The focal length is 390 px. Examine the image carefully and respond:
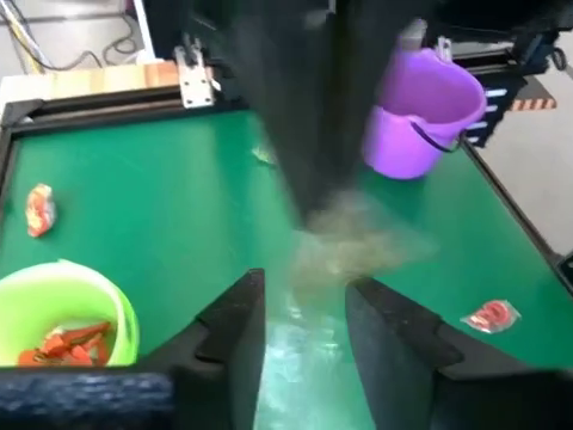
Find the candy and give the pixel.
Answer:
(356, 243)

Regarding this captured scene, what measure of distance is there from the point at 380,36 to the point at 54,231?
0.54 m

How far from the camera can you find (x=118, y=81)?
28.09 inches

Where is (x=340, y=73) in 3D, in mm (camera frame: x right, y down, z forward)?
(14, -37, 103)

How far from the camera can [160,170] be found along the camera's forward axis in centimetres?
58.7

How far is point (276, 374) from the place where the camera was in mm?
418

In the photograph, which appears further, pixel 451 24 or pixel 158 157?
pixel 158 157

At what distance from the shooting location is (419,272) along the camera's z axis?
1.655ft

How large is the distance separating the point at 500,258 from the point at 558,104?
2078 millimetres

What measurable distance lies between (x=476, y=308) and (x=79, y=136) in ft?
2.09

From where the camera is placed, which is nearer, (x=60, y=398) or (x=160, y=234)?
(x=60, y=398)

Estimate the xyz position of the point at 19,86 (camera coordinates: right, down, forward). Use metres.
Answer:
(-0.492, -0.237, 0.691)

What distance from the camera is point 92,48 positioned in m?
2.29

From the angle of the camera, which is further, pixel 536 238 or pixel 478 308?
pixel 536 238

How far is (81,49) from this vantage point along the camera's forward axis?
90.25 inches

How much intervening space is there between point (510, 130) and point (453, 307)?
5.997ft

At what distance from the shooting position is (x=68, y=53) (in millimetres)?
2262

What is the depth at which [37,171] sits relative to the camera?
57.1 cm

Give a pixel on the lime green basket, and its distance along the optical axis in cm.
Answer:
[29,323], 37.7 cm
